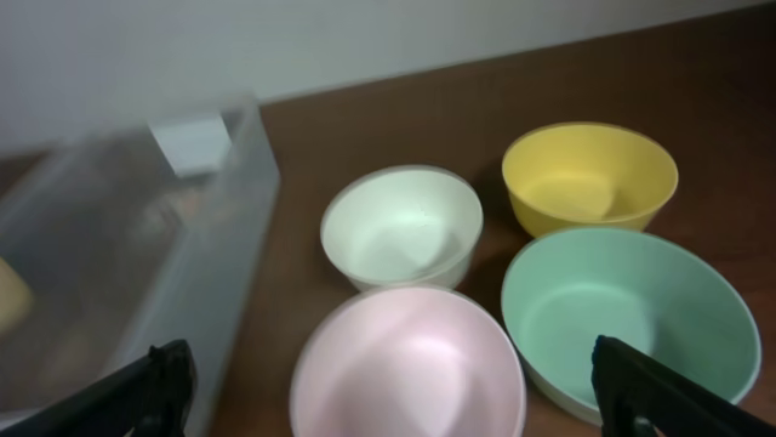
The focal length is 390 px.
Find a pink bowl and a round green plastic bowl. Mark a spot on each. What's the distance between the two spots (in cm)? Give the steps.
Pink bowl: at (408, 372), depth ≈ 24.9 cm
Round green plastic bowl: at (604, 281), depth ≈ 26.4 cm
Offset across the image ≈ 14.4 cm
Depth offset = 26.4 - 24.9 = 1.5 cm
Straight-line distance = sqrt(offset across the image^2 + depth offset^2) = sqrt(14.4^2 + 1.5^2) = 14.5 cm
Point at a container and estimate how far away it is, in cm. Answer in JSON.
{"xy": [591, 176], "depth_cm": 34.6}
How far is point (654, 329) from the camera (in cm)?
24.2
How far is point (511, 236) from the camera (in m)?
0.324
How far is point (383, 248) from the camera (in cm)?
33.3
